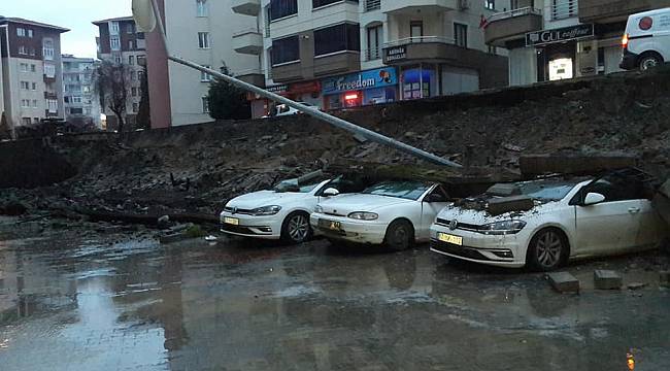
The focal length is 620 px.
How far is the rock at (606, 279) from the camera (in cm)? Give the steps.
Edges: (593, 279), (622, 279)
Real span ≈ 34.3 cm
Apparent span = 622 - 593 = 29 px
Depth = focal length × real span / apparent span = 620 × 34.3 / 29 = 733.3 cm
